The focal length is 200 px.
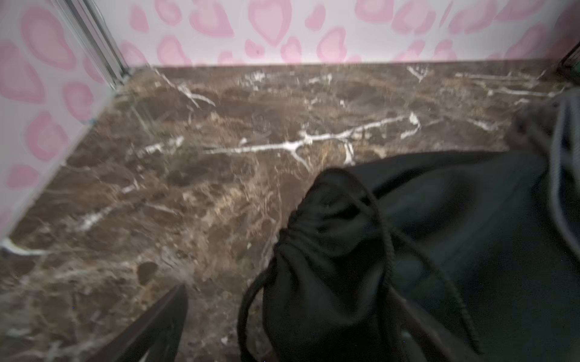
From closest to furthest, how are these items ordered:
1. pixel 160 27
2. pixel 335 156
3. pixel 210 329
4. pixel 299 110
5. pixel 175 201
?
1. pixel 210 329
2. pixel 175 201
3. pixel 335 156
4. pixel 299 110
5. pixel 160 27

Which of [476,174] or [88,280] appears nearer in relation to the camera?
[476,174]

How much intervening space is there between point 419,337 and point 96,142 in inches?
13.18

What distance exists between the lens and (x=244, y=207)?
7.57 inches

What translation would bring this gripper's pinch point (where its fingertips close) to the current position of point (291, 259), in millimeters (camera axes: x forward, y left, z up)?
(12, -4, 11)

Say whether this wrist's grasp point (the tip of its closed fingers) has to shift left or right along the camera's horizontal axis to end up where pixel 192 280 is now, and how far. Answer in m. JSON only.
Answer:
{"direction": "left", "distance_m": 0.069}

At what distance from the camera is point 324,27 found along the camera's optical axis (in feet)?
1.179

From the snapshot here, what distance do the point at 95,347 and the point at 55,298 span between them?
5.2 centimetres

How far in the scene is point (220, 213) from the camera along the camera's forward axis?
0.188 m

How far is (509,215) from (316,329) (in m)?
0.107

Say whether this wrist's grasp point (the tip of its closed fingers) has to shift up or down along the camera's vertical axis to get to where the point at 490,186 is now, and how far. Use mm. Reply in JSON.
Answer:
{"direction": "up", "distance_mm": 48}

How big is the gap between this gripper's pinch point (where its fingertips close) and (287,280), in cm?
0.8

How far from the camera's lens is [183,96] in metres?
0.300

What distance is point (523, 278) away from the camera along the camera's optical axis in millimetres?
91

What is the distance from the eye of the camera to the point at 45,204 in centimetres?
19.3

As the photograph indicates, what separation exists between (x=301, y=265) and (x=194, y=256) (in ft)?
0.342

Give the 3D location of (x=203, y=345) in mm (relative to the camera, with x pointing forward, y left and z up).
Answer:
(133, 52, -101)

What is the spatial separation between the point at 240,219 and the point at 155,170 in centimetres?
11.2

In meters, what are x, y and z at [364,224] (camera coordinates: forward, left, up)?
(0.101, -0.040, -0.021)

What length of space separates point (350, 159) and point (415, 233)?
143 mm

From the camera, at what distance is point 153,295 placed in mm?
149

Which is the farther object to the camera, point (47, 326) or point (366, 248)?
point (47, 326)

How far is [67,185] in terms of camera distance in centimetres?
20.7

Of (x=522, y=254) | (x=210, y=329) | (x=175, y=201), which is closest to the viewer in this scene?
(x=522, y=254)

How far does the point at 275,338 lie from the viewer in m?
0.094

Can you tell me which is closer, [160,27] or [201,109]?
[201,109]

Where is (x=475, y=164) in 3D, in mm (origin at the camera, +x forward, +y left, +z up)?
(116, -110, 9)
